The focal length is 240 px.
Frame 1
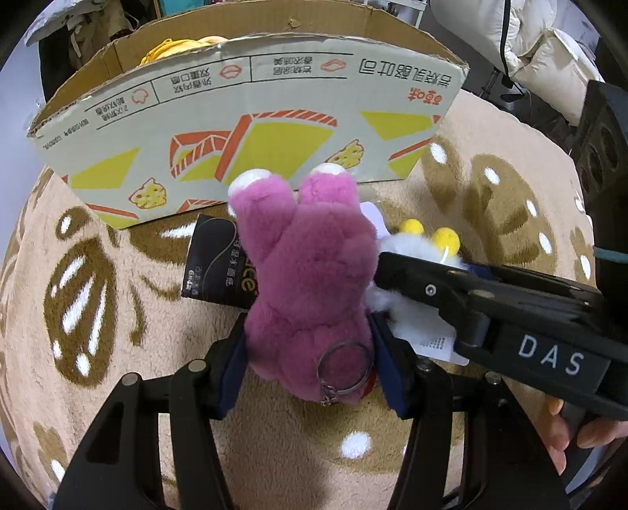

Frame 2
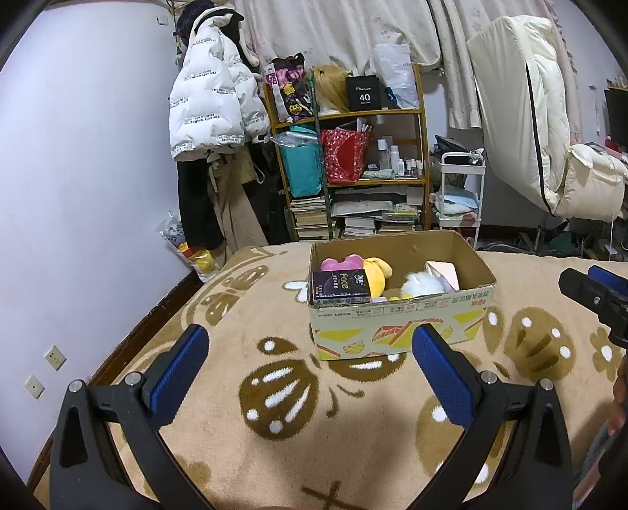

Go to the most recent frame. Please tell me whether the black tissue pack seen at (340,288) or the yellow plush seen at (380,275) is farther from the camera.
the yellow plush

